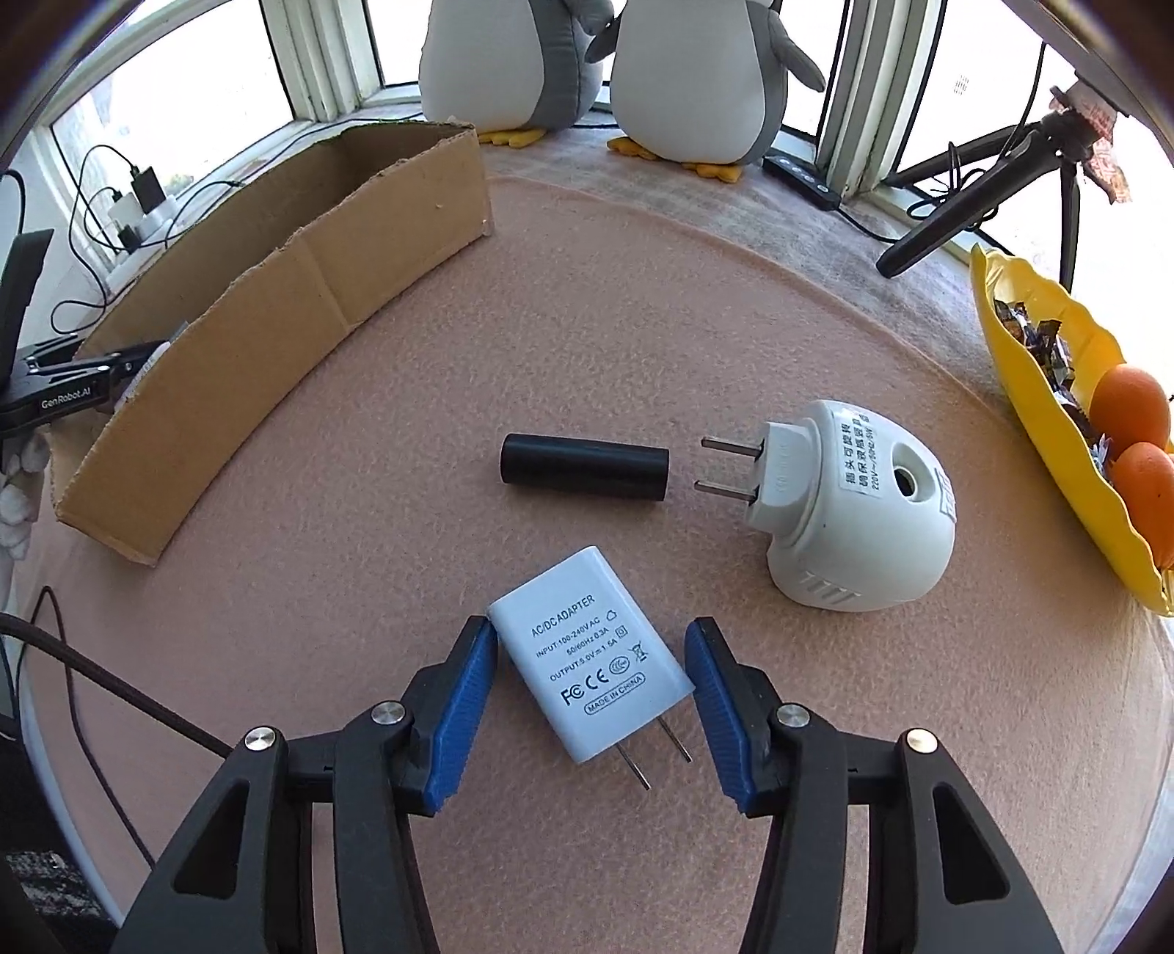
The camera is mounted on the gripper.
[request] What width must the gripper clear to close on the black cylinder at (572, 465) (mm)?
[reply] Approximately 16 mm.
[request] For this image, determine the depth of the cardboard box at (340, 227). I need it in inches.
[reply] I'd say 5.3 in.
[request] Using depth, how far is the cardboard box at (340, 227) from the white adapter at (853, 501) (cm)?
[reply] Approximately 20.1 cm.
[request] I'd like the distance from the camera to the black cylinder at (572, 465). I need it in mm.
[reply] 138 mm.
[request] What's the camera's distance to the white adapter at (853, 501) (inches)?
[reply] 3.6 in.
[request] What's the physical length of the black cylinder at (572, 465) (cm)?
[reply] 5.2 cm, roughly.
